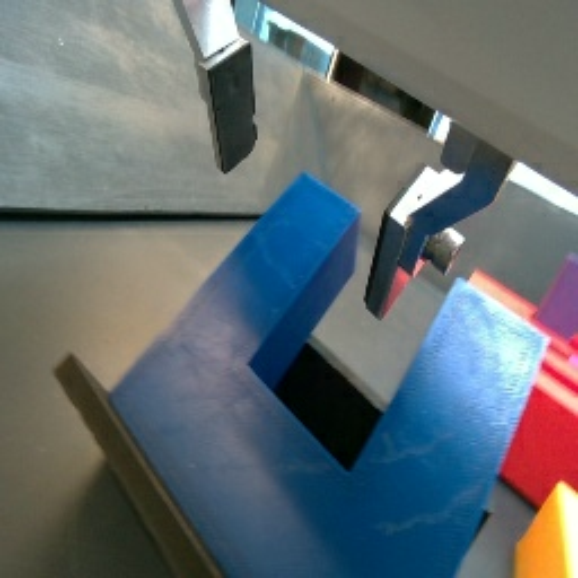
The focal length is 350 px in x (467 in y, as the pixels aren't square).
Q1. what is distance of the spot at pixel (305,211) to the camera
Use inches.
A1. 5.6

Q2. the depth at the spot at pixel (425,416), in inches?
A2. 4.0

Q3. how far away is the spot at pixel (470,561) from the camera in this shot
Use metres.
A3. 0.168

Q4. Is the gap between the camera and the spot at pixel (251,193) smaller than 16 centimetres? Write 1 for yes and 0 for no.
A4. 0

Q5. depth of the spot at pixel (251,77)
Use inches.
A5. 5.9

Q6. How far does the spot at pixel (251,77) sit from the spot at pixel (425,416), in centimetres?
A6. 12.0

